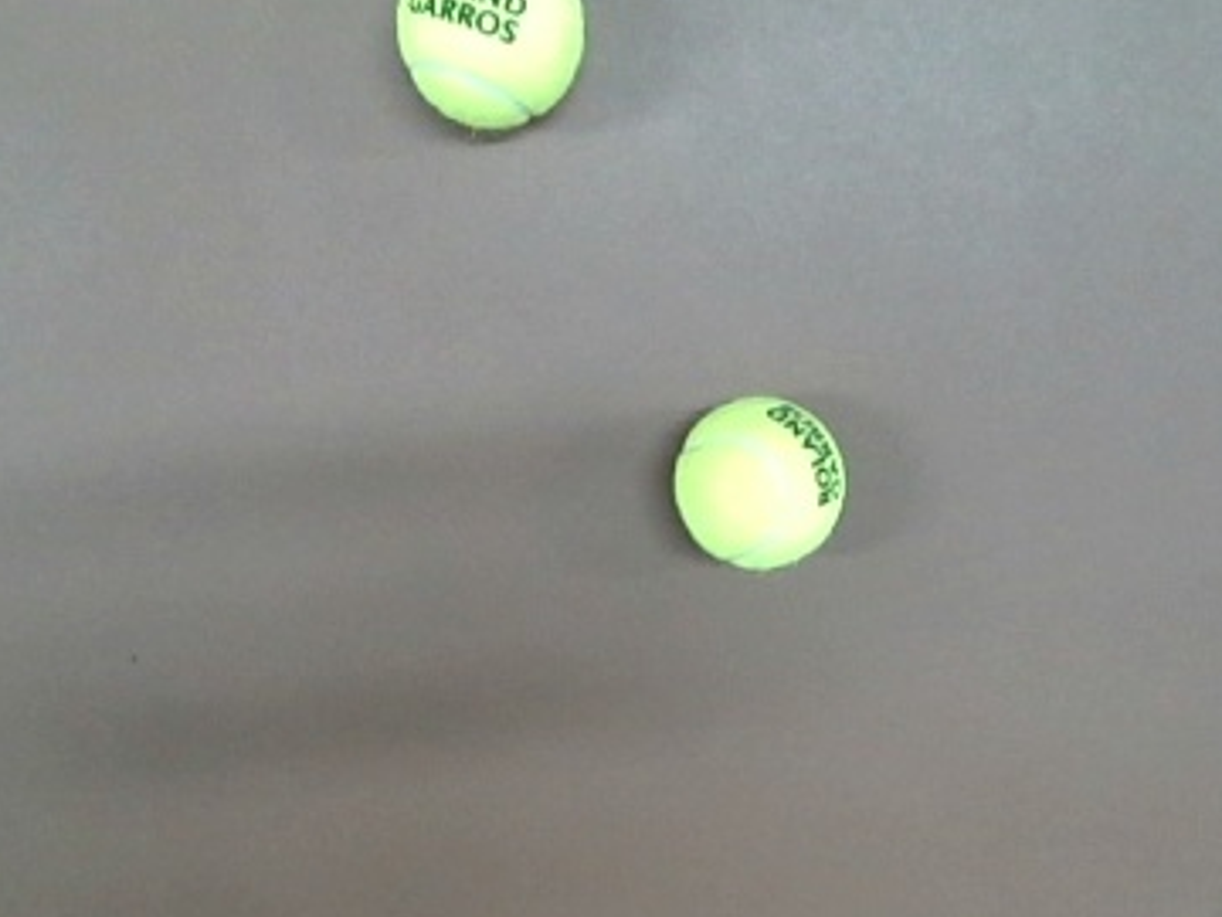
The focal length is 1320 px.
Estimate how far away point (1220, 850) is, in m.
0.606
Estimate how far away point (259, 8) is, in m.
0.508
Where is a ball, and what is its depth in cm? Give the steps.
Location: (487, 25)
Opposite edges: (398, 27), (582, 27)
Apparent size = 582 - 398 = 184 px
Actual size ≈ 6.5 cm
Distance = focal length · actual size / apparent size = 1320 · 6.5 / 184 = 46.6 cm
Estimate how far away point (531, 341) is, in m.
0.545
